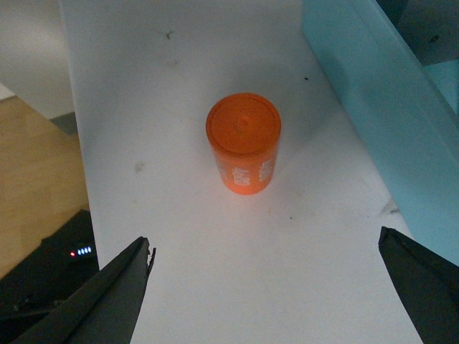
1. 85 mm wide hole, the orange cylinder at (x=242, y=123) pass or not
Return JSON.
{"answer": true}
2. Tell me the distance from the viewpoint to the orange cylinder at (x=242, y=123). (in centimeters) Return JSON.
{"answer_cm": 17.4}
